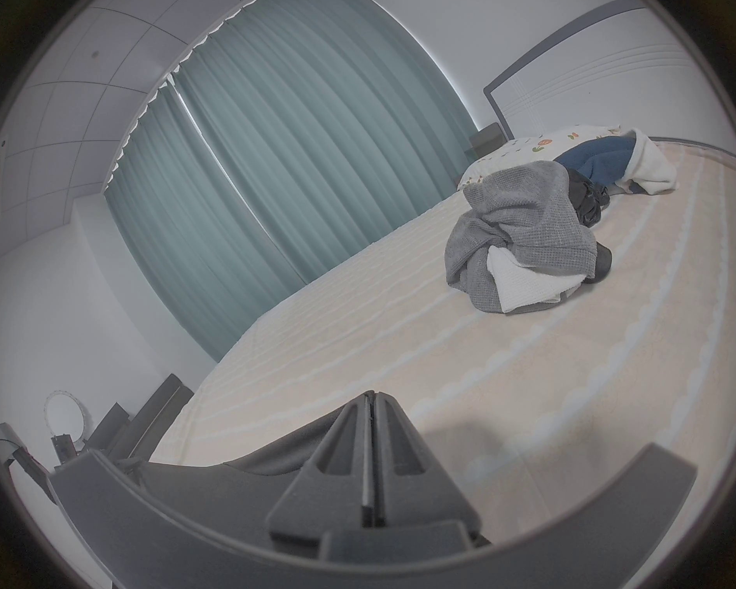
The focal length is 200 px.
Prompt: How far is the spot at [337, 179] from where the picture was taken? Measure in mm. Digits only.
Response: 1318

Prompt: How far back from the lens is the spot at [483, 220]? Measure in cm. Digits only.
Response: 26.4

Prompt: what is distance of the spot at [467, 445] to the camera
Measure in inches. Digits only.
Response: 5.0

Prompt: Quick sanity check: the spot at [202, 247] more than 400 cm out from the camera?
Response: no

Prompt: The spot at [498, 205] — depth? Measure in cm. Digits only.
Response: 21.5

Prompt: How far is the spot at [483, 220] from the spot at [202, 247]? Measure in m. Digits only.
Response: 2.133

